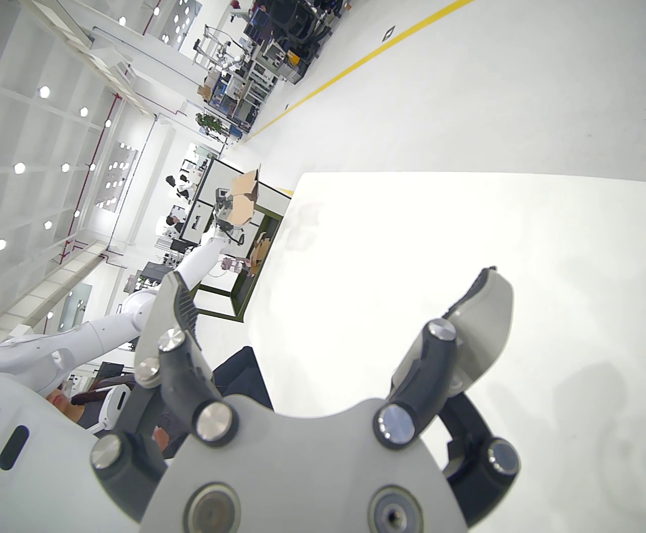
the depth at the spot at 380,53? 2153 mm
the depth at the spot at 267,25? 3559 mm
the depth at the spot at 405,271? 378 mm
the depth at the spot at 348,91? 2463 mm
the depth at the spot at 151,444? 67 mm
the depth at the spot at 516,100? 935 mm
